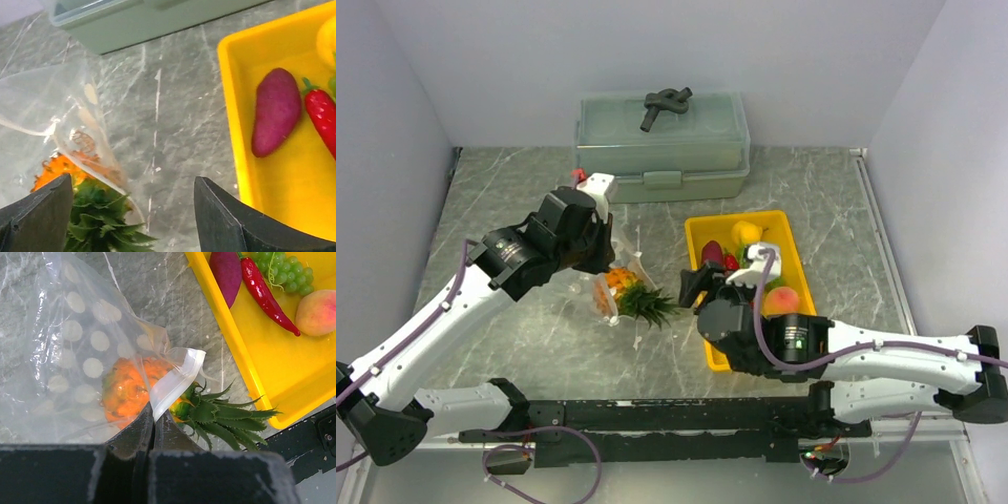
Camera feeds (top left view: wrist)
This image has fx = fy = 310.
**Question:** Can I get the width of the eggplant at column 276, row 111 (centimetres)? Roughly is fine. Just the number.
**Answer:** 5

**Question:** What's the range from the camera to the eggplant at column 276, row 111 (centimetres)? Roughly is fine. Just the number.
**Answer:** 35

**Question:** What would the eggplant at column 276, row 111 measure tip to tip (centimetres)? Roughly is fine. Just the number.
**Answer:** 10

